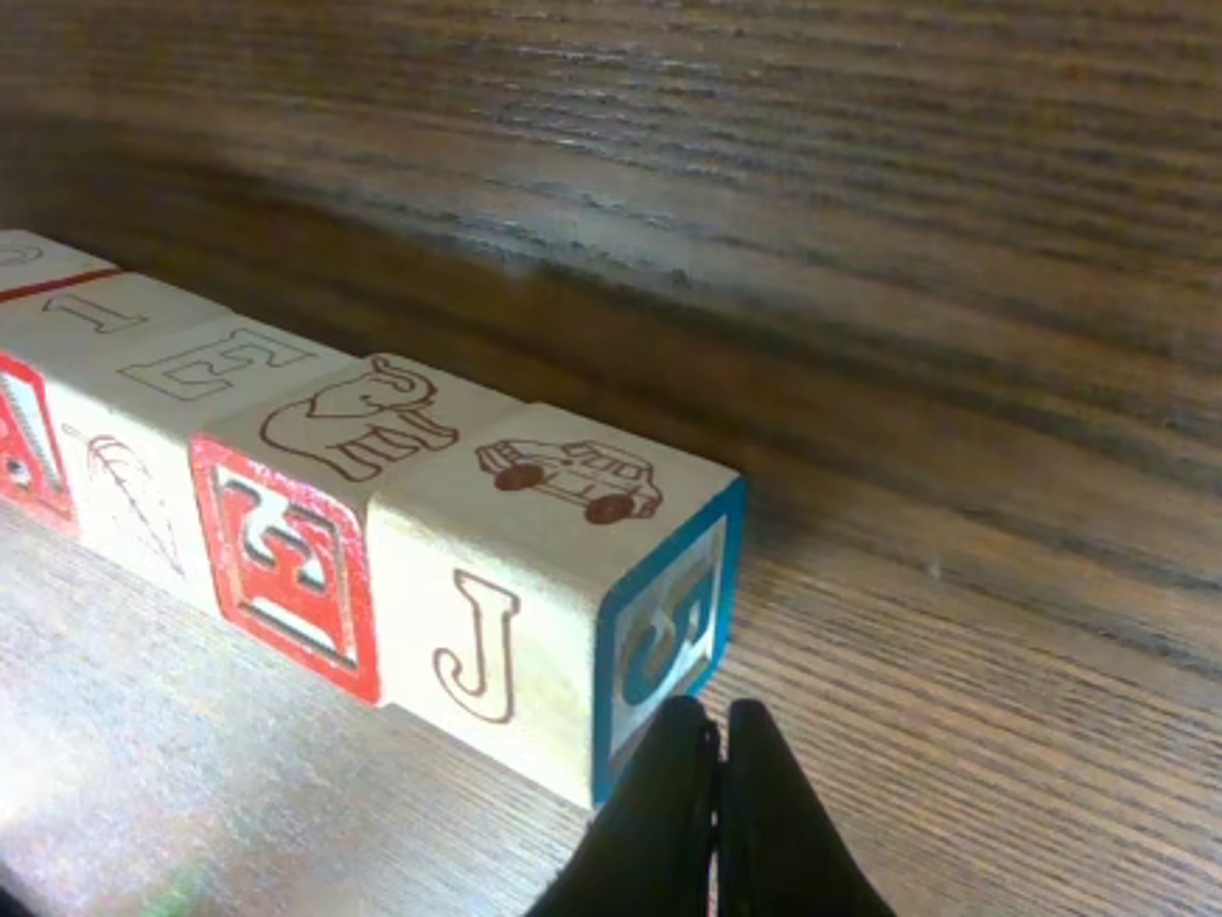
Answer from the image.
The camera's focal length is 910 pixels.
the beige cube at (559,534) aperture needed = 1.7 in.
